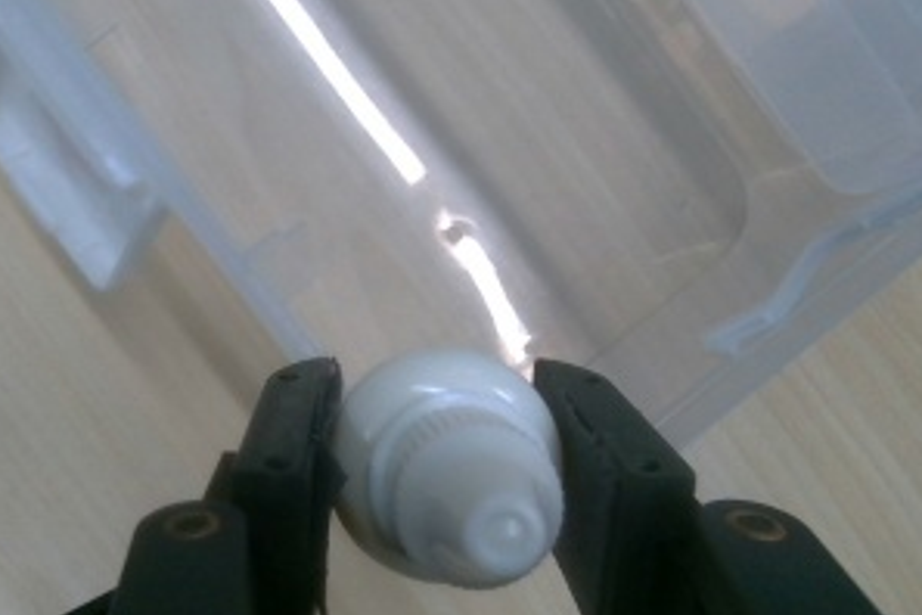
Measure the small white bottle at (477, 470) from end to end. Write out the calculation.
Physical size ~ 2.6 cm
Edge pixels: (346, 470), (557, 470)
Size in the image = 557 - 346 = 211 px
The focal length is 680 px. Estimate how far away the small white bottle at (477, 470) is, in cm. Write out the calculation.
Depth = focal length * physical size / size in the image = 680 * 2.6 / 211 = 8.4 cm
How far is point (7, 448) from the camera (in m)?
0.252
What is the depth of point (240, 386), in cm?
25.7
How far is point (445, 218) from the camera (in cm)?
26.2
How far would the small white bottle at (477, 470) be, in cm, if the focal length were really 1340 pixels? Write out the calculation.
Depth = focal length * physical size / size in the image = 1340 * 2.6 / 211 = 16.5 cm
